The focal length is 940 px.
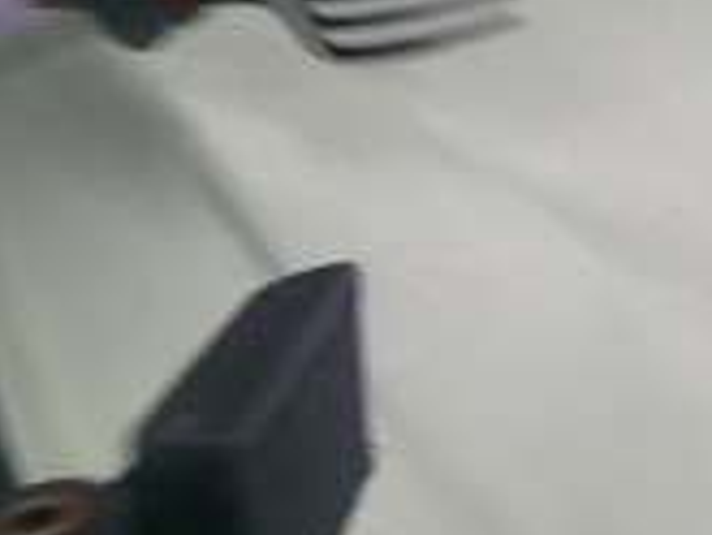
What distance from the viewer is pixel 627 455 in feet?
0.698

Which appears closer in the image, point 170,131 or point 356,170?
point 356,170

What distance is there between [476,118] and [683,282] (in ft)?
0.303

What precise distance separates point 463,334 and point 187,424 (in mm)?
178

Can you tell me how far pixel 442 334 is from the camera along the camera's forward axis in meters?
0.249

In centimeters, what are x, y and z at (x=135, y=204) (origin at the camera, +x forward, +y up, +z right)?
(31.3, 1.9, -6.6)

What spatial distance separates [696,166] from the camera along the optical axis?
261 millimetres

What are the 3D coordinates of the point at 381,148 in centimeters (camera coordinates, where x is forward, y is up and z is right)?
(30.0, 3.7, 0.9)

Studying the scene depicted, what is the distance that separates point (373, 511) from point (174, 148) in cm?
15.3

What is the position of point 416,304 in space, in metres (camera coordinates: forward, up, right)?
(0.259, -0.010, 0.017)

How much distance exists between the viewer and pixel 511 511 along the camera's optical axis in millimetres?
213

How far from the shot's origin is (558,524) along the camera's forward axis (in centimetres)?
20.8

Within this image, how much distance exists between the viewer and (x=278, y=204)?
297 millimetres

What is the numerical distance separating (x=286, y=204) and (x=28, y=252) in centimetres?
8.0

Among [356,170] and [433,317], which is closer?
[433,317]

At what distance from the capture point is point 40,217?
0.320 metres

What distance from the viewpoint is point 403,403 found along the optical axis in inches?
9.43

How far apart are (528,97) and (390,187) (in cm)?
5.5

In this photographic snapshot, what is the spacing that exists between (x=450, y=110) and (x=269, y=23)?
8.9cm

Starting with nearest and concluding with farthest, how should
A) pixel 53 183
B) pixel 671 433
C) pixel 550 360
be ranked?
pixel 671 433 < pixel 550 360 < pixel 53 183

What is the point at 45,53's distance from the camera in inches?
14.74

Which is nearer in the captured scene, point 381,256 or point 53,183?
point 381,256

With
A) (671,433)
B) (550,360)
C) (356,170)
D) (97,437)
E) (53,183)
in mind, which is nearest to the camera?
(671,433)
